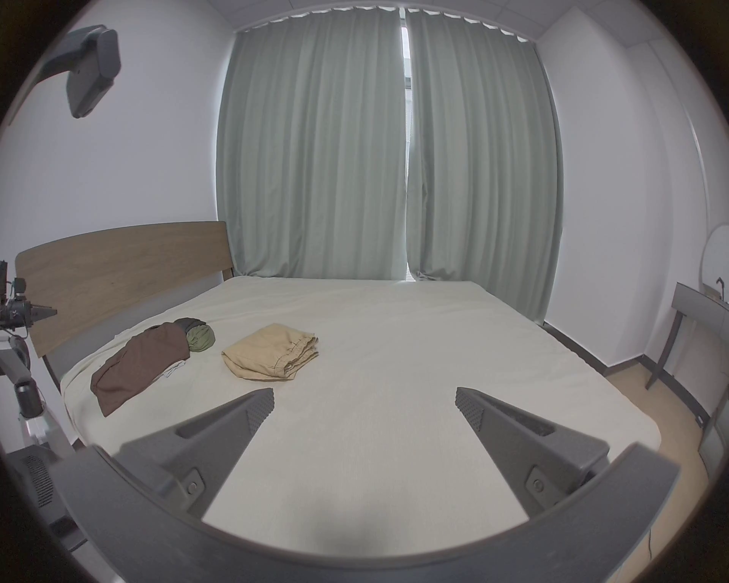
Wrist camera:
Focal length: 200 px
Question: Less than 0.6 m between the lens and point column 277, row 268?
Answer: no

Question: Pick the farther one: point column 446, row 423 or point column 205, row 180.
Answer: Probably point column 205, row 180.

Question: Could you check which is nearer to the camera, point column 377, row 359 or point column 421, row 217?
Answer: Should be point column 377, row 359.

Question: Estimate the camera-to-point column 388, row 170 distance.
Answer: Somewhere near 1.209 m.

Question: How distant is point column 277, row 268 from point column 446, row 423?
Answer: It comes to 1.472 m.

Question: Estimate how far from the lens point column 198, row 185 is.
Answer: 1.067 m, roughly.

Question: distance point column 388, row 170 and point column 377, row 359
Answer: About 1.227 m apart.

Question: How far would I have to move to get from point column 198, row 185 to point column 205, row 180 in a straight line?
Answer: That's roughly 0.103 m.

